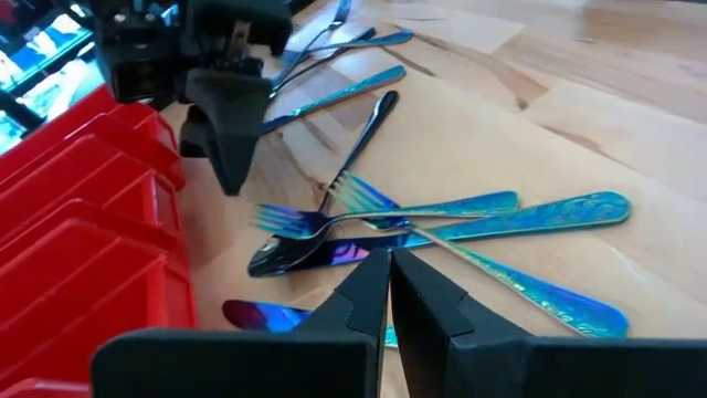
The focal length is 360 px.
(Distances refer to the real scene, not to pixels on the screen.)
Can you estimate how far pixel column 112, row 233 is from pixel column 164, row 313? -> roughly 6.0cm
So how far away from us is pixel column 27, row 112 in this picture? -> roughly 92.1cm
Depth of pixel column 683, row 60 from the viewer? -> roughly 21.9cm
Is pixel column 164, row 313 more remote from the camera than pixel column 345, row 165? Answer yes or no. -> no
Pixel column 112, row 233 — depth? -> roughly 21.2cm
Camera-to-pixel column 665, row 347 range? -> roughly 3.4cm
Judge whether pixel column 523, row 209 lies more than 31cm away from the camera. Answer yes or no. -> no
